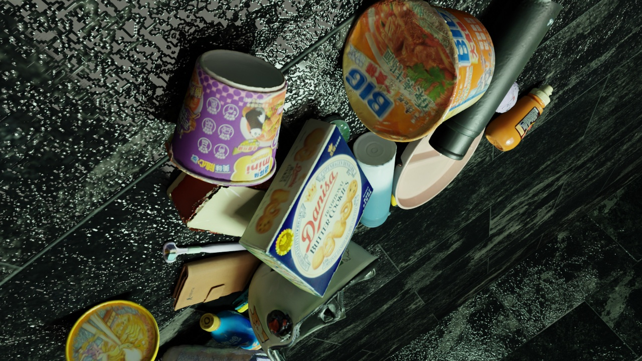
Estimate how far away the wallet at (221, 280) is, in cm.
75.1
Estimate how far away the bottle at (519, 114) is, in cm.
89.3
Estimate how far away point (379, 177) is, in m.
0.729
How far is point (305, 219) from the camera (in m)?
0.590
